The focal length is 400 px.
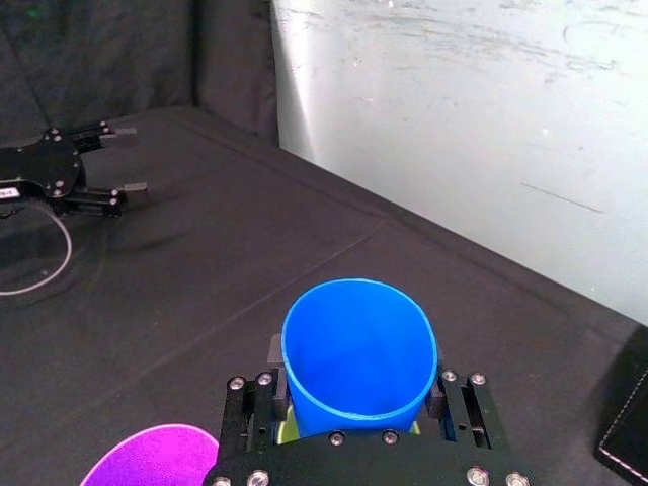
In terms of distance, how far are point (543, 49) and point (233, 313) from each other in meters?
0.531

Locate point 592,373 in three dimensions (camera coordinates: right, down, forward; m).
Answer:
(0.200, 0.093, 0.298)

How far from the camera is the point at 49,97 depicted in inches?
26.42

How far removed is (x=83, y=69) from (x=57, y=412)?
63.3 centimetres

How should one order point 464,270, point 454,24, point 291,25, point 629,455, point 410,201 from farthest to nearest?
point 291,25, point 410,201, point 454,24, point 464,270, point 629,455

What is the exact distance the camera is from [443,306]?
14.00 inches

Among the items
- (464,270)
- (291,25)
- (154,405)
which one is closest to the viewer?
(154,405)

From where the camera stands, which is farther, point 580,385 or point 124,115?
point 124,115

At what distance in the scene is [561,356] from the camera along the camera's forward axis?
311 mm

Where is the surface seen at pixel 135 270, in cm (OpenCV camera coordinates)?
(-19.3, 2.2, 39.8)

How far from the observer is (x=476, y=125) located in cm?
65.4

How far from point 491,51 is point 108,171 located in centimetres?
59.1

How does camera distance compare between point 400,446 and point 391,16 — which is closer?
point 400,446

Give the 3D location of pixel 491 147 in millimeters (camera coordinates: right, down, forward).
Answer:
(267, -167, 649)

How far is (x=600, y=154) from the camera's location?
0.533 m

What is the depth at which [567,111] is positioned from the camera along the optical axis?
21.41 inches

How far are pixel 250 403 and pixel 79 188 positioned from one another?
0.282 metres

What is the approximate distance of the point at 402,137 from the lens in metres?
0.783

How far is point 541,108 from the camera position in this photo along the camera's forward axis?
56.7 centimetres

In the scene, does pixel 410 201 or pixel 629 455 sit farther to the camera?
pixel 410 201

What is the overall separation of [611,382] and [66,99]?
33.62 inches

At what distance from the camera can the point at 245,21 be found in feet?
2.626

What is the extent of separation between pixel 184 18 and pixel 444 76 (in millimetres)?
489
